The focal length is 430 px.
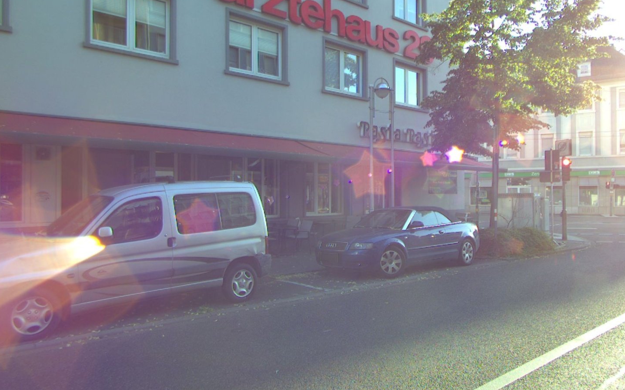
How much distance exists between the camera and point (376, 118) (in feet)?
49.2

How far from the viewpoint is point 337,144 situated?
13252 millimetres

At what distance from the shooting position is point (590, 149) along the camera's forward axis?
1486 inches

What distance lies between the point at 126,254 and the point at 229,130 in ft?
20.7

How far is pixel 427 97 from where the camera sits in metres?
13.7

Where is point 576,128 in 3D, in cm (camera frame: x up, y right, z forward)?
(564, 2336, 3828)

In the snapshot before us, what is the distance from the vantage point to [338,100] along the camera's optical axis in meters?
13.8

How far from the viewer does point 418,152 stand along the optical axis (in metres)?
15.6

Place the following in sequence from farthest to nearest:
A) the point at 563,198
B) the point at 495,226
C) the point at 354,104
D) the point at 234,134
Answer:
the point at 563,198, the point at 354,104, the point at 495,226, the point at 234,134

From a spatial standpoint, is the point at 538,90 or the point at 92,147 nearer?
the point at 92,147

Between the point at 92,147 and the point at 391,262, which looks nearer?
the point at 391,262

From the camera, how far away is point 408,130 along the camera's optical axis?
52.4 feet

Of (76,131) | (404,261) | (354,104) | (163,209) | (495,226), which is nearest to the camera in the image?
(163,209)

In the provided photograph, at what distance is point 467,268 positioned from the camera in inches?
364

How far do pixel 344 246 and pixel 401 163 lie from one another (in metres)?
5.36

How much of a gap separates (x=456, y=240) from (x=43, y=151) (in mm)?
9113

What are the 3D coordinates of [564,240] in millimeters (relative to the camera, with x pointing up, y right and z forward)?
(-1468, 8448, 14521)

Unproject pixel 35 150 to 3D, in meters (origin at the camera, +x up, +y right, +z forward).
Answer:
(0.87, -5.67, 8.69)

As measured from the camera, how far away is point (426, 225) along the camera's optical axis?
9133 mm

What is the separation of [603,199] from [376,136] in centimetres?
3216

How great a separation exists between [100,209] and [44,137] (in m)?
2.77

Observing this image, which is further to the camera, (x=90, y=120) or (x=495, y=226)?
(x=495, y=226)

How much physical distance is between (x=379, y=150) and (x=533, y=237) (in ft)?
16.6
